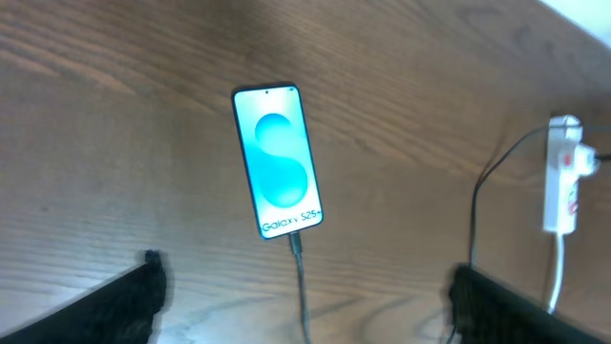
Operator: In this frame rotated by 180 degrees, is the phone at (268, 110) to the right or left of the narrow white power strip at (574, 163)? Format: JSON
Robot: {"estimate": "right"}
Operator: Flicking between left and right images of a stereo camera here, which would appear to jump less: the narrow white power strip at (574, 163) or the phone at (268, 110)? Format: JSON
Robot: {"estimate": "the narrow white power strip"}
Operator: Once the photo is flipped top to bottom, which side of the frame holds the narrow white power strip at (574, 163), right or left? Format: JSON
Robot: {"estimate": "right"}
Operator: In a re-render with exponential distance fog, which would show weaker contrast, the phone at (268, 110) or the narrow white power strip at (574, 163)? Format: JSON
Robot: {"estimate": "the narrow white power strip"}
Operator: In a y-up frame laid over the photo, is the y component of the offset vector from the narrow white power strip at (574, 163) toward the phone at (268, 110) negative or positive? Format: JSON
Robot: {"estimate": "positive"}
